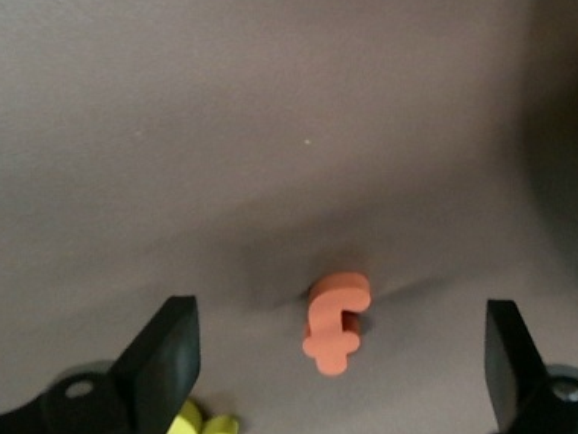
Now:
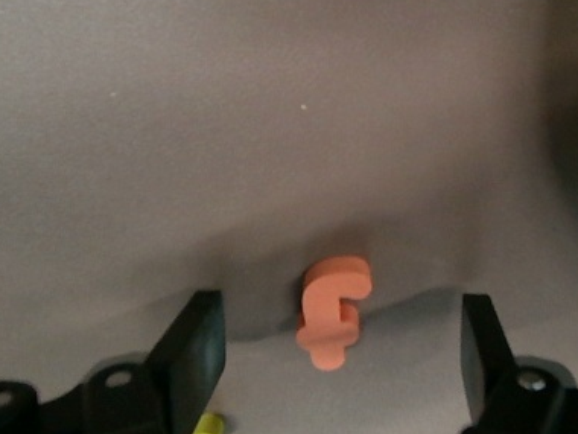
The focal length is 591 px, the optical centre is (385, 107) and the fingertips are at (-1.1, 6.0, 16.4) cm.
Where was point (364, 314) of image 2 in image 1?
[363, 320]
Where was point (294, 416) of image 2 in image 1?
[302, 416]
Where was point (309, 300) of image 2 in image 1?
[314, 313]
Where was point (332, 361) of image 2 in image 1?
[336, 367]
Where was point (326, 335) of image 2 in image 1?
[330, 344]
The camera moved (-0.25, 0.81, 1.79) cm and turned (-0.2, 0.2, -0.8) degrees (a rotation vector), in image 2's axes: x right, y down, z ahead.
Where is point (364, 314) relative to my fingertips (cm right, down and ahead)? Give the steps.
Same point in image 1: (363, 320)
Lens distortion: small
Without the rotation = (363, 320) rotated by (0.2, -0.2, 0.8) degrees = (358, 317)
Disparity in x = 358 − 364 = -6 px, too small to triangulate
Depth ≈ 16.0 cm
Right of the camera = (x − centre x) × depth / focal length = (364 − 385) × 16.0 / 591 = -0.6 cm
Down from the camera = (y − centre y) × depth / focal length = (314 − 107) × 16.0 / 591 = 5.6 cm
From the fingertips = (right, down, depth) − fingertips = (-0.6, 5.6, 16.0) − (-1.1, 6.0, 16.4) = (0.5, -0.4, -0.4) cm
Between the fingers? yes
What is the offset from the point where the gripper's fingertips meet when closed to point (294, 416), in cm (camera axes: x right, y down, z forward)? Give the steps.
Same point in image 1: (302, 416)
Lens distortion: small
Without the rotation = (302, 416) rotated by (0.2, -0.2, 0.8) degrees = (296, 412)
Disparity in y = 412 − 416 = -4 px, too small to triangulate
Depth ≈ 17.0 cm
Right of the camera = (x − centre x) × depth / focal length = (294 − 385) × 17.0 / 591 = -2.6 cm
Down from the camera = (y − centre y) × depth / focal length = (416 − 107) × 17.0 / 591 = 8.9 cm
From the fingertips = (right, down, depth) − fingertips = (-2.6, 8.9, 17.0) − (-1.1, 6.0, 16.4) = (-1.5, 2.9, 0.6) cm
Between the fingers? no
